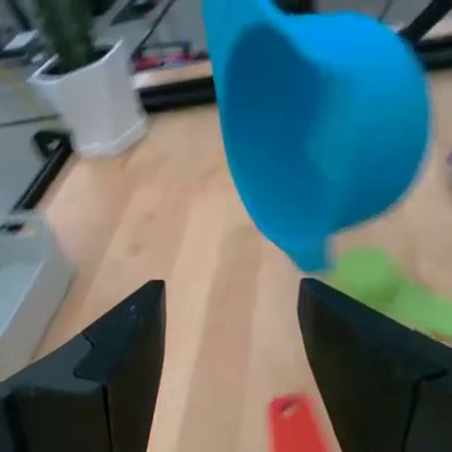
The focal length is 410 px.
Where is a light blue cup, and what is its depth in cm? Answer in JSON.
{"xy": [337, 62], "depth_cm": 9.5}
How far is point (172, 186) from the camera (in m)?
0.54
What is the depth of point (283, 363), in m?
0.33
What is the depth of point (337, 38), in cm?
10.0
